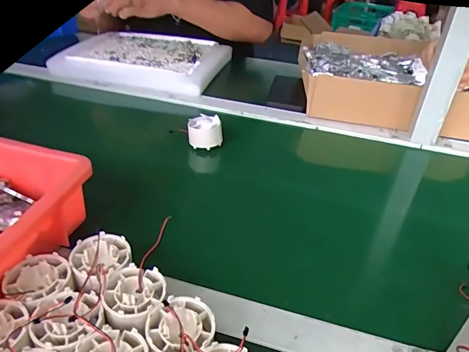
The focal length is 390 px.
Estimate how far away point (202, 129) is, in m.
0.568
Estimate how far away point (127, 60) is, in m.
0.817
